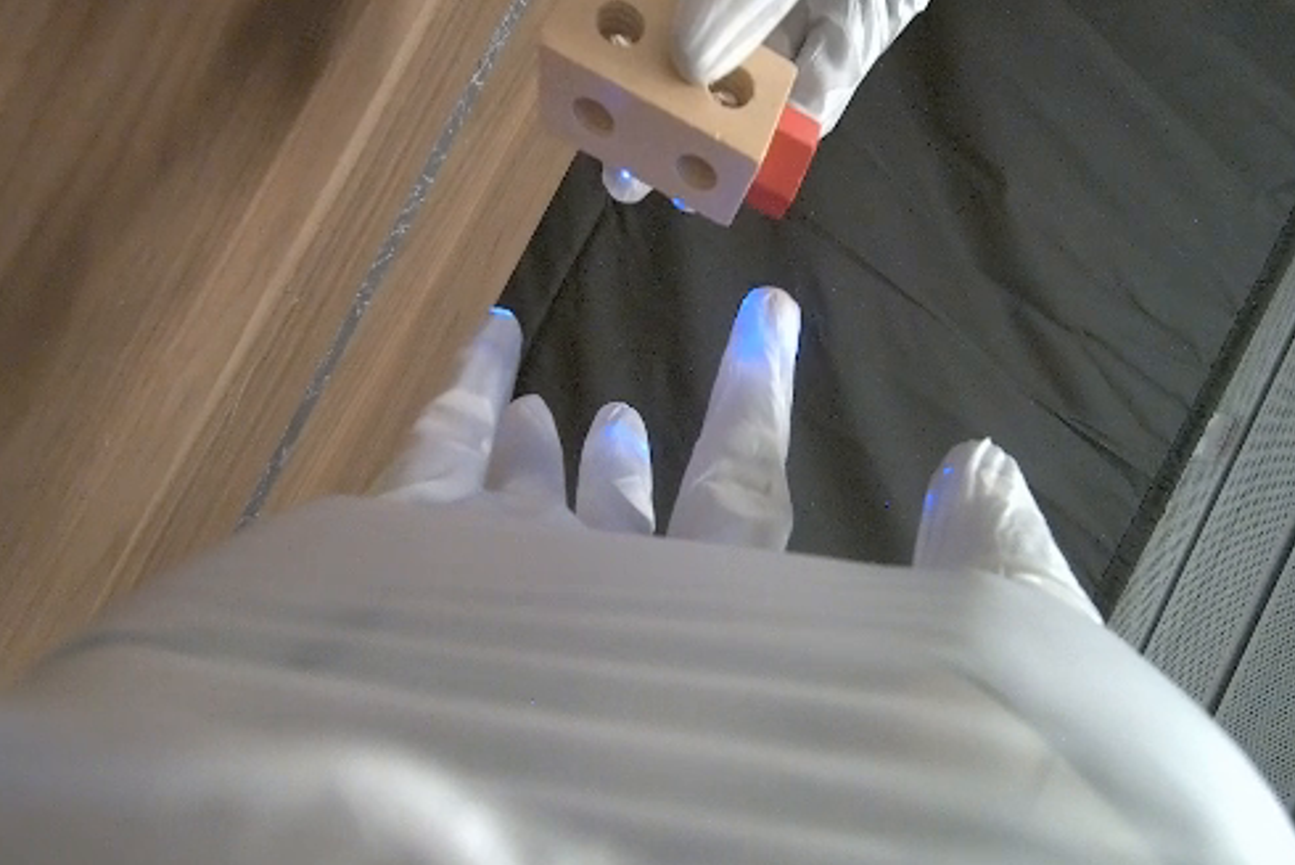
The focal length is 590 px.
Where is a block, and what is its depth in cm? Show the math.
Location: (659, 125)
Edges: (544, 27), (767, 148)
Apparent size = sqrt((767 - 544)^2 + (148 - 27)^2) = 254 px
Real size ≈ 6.0 cm
Distance from the camera = focal length * real size / apparent size = 590 * 6.0 / 254 = 13.9 cm
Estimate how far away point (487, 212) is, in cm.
50.0
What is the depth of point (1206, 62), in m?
0.74
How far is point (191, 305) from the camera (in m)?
0.25
